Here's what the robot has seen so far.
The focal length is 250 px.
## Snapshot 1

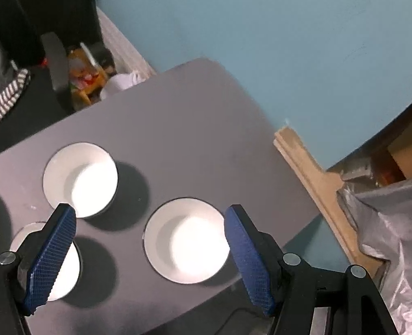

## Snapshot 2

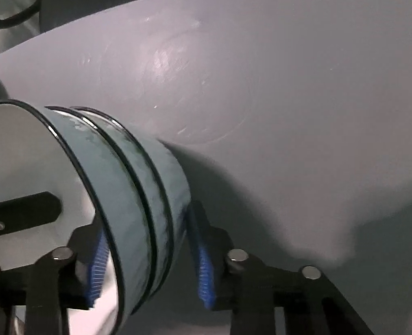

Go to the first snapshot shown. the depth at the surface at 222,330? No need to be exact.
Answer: ~0.89 m
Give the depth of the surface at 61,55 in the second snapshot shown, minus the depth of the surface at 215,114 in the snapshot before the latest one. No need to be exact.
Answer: -0.26 m
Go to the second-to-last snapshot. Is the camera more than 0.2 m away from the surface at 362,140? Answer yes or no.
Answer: yes
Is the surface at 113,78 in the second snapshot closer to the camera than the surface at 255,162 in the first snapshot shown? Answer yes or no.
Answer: yes
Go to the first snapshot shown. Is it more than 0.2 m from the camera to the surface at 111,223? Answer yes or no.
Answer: yes
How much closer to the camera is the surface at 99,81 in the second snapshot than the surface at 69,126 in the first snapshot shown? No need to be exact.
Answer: 0.22 m
